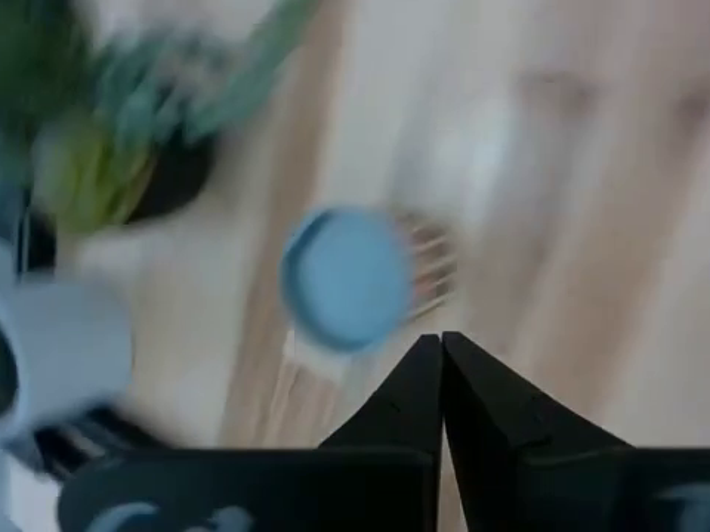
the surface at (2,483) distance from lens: 47.8 cm.
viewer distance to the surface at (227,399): 32.5 cm.
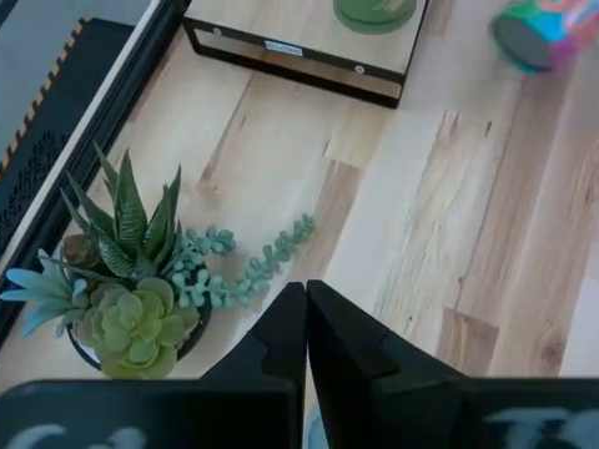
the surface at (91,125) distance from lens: 35.2 cm.
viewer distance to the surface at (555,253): 31.8 cm.
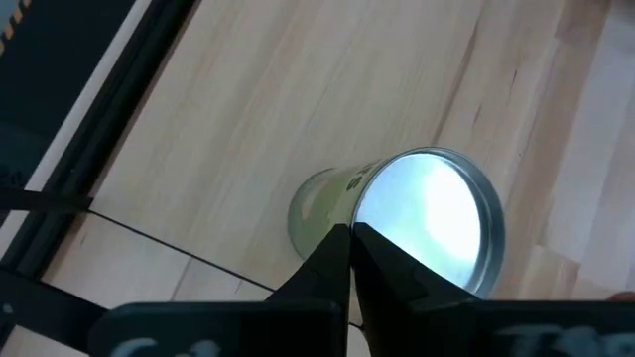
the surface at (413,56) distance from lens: 24.1 cm.
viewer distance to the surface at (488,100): 28.9 cm.
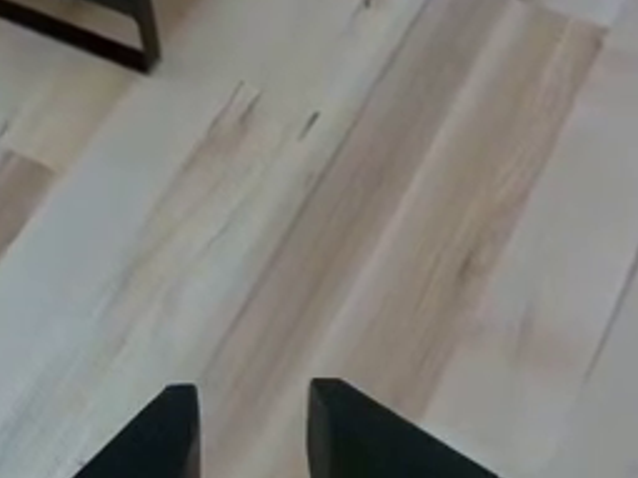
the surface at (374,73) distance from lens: 37.3 cm.
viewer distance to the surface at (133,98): 36.1 cm.
